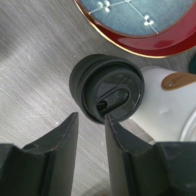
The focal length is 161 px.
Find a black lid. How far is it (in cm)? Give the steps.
Position in the image: (106, 87)
Edges: (99, 123), (112, 56)
Size in the image = sqrt((112 - 99)^2 + (123 - 56)^2) = 68 px
Physical size ≈ 8.3 cm
Distance from the camera = focal length * physical size / size in the image = 161 * 8.3 / 68 = 19.7 cm
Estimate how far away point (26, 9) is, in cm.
19.5
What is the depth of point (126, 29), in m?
0.209
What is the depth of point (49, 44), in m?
0.216
